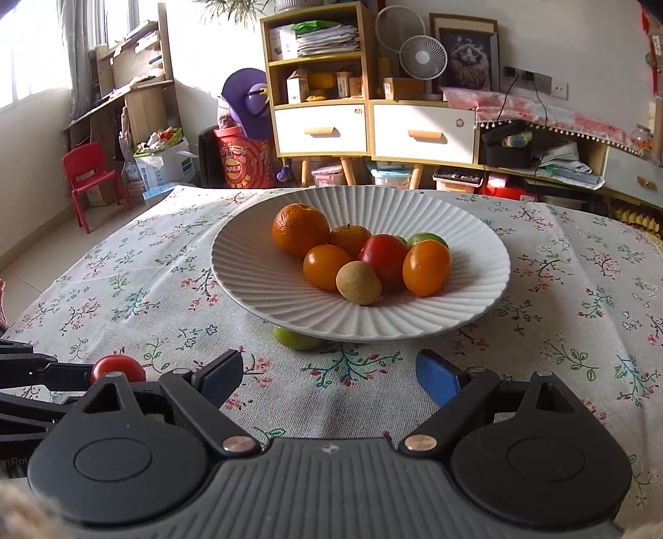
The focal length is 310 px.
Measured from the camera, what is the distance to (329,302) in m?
0.185

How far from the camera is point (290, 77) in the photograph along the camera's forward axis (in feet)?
3.151

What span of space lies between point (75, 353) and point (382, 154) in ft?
3.460

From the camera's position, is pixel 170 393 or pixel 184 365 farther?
pixel 184 365

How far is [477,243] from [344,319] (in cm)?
12.5

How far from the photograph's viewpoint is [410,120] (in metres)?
0.910

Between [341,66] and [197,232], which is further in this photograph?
[341,66]

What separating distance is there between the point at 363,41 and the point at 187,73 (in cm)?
106.1

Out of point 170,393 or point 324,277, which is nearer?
point 170,393

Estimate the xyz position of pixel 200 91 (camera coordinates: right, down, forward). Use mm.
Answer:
(-686, -1021, 1321)

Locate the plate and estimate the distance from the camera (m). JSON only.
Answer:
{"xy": [249, 265], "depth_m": 0.197}

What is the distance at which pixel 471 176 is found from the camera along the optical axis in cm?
97.3

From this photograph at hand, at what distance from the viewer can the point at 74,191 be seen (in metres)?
1.226

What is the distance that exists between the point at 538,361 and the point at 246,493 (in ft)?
0.579

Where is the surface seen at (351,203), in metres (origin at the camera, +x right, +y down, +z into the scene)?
(0.021, -0.073, 0.281)

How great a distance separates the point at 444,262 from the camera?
172mm

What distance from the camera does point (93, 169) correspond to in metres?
1.407

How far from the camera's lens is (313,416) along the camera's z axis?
0.145 meters
